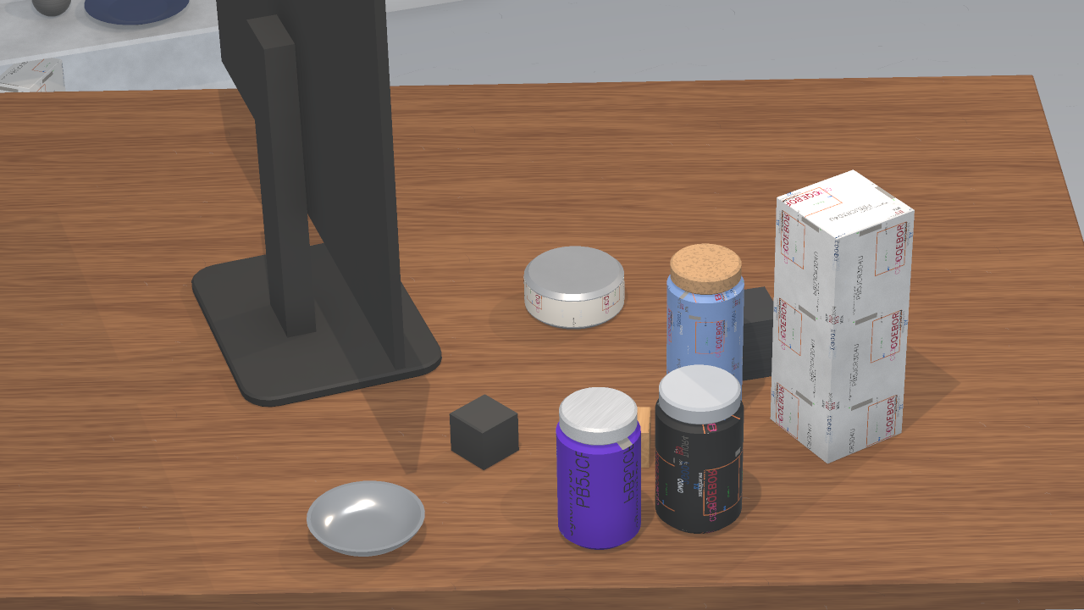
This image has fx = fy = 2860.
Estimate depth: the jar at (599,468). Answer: 2.10 m
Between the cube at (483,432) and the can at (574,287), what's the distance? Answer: 0.22 m
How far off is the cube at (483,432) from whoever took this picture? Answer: 2.22 m
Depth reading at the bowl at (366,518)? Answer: 2.18 m
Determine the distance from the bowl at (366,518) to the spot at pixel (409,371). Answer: 0.20 m
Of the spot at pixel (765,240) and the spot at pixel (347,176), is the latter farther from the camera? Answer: No
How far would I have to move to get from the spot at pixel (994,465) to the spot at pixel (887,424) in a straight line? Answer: 0.09 m
